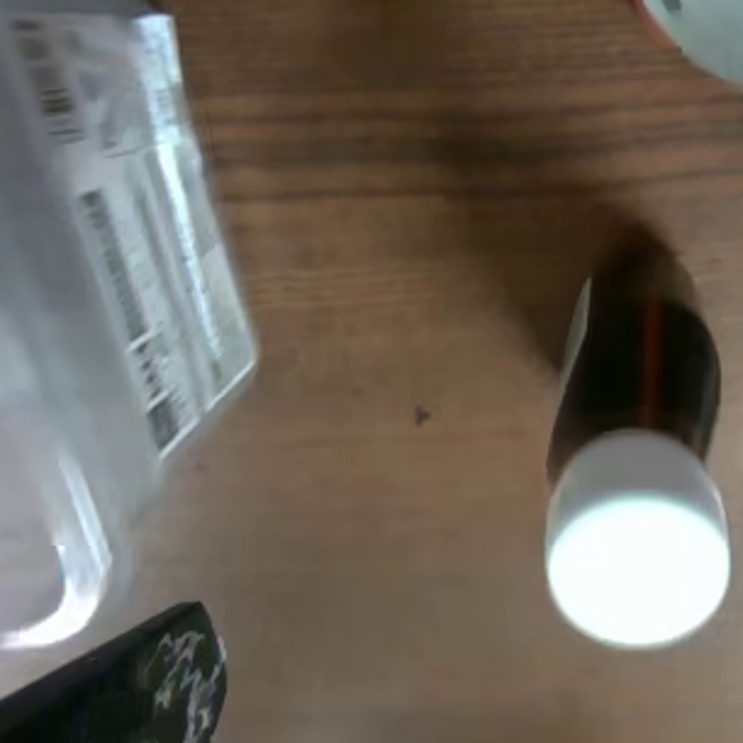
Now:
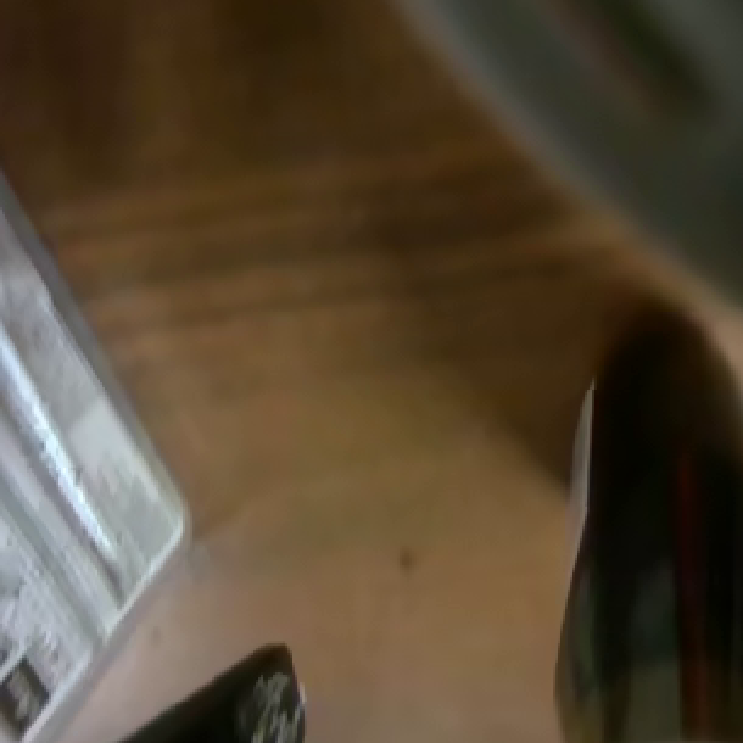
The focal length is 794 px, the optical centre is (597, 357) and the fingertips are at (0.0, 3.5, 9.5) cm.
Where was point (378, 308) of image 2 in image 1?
[436, 205]
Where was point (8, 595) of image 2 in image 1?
[163, 352]
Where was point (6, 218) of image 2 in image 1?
[183, 94]
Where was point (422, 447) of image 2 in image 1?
[450, 317]
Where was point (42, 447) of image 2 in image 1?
[188, 259]
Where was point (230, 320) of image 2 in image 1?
[322, 199]
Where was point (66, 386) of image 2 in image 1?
[203, 225]
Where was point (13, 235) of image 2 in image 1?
[186, 107]
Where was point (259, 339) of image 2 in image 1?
[341, 218]
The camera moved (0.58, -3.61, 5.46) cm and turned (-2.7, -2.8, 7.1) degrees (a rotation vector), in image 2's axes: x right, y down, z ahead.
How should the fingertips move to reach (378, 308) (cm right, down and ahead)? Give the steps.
Match in image 1: (436, 205)
Lens distortion: small
Without the rotation = (436, 205) rotated by (2.7, 2.8, -7.1) degrees = (455, 186)
Disparity in y = 186 - 308 = -122 px
Pixels from centre = 186 - 357 = -171 px
Depth = (focal length × move down - pixels from centre × move ahead) / disparity = (794 × (-3.61) - (-171) × 5.46) / (-122) = (-2866.34 - (-933.66)) / (-122) = -1932.68 / (-122) = 15.8 cm
Right of the camera = (x - centre x) × depth / focal length = (378 - 597) × 15.8 / 794 = -4.4 cm
Down from the camera = (y - centre y) × depth / focal length = (308 - 357) × 15.8 / 794 = -1.0 cm
Offset = (right, down, depth) - fingertips = (-4.4, -1.0, 15.8) - (0.0, 3.5, 9.5) = (-4.4, -4.5, 6.3) cm
Is that point where the fingertips would close? no
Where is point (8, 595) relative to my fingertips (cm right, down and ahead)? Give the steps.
Match in image 1: (163, 352)
Lens distortion: small
Without the rotation = (163, 352) rotated by (2.7, 2.8, -7.1) degrees = (212, 365)
Disparity in y = 365 - 595 = -230 px
Pixels from centre = 365 - 357 = 8 px
Depth = (focal length × move down - pixels from centre × move ahead) / disparity = (794 × (-3.61) - 8 × 5.46) / (-230) = (-2866.34 - 43.68) / (-230) = -2910.02 / (-230) = 12.7 cm
Right of the camera ≈ -9.6 cm
Down from the camera ≈ 3.9 cm
Offset = (right, down, depth) - fingertips = (-9.6, 3.9, 12.7) - (0.0, 3.5, 9.5) = (-9.6, 0.4, 3.2) cm
Is that point where the fingertips would close? no
